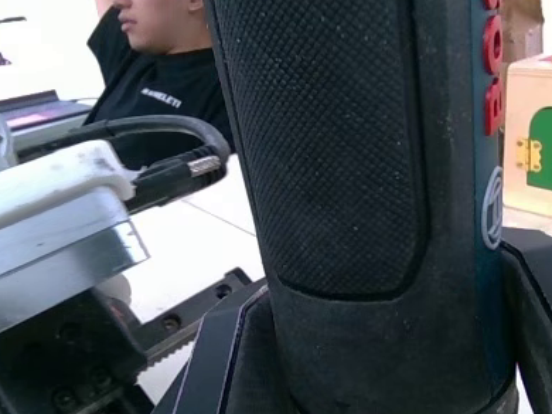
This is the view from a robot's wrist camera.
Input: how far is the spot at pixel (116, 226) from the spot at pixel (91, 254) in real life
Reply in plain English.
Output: distance from the spot at pixel (91, 254) to the spot at pixel (116, 226) is roughly 0.8 centimeters
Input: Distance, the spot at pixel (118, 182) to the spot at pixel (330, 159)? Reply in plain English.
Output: A straight line from the spot at pixel (118, 182) to the spot at pixel (330, 159) would be 7.6 centimeters long.
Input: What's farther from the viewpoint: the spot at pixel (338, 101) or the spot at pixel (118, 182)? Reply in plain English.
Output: Between the spot at pixel (118, 182) and the spot at pixel (338, 101), the one that lies farther from the camera is the spot at pixel (118, 182).
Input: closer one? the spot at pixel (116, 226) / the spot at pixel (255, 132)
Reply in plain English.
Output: Between the spot at pixel (116, 226) and the spot at pixel (255, 132), the lens is nearest to the spot at pixel (255, 132).
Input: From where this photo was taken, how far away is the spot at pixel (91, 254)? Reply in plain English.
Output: Relative to the camera, the spot at pixel (91, 254) sits at a depth of 12.0 centimeters.
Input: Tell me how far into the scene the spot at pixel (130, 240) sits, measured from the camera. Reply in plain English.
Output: The spot at pixel (130, 240) sits 12.4 centimeters from the camera.
